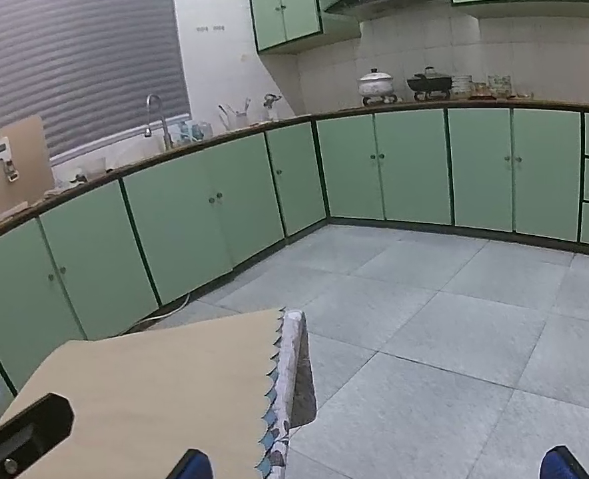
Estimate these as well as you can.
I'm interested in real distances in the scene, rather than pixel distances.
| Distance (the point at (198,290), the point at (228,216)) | 0.44 m |
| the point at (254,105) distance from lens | 3.01 m |
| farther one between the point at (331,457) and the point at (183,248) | the point at (183,248) |
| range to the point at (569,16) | 1.77 m |
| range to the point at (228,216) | 2.27 m |
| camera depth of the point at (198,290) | 2.27 m |
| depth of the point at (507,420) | 0.90 m |
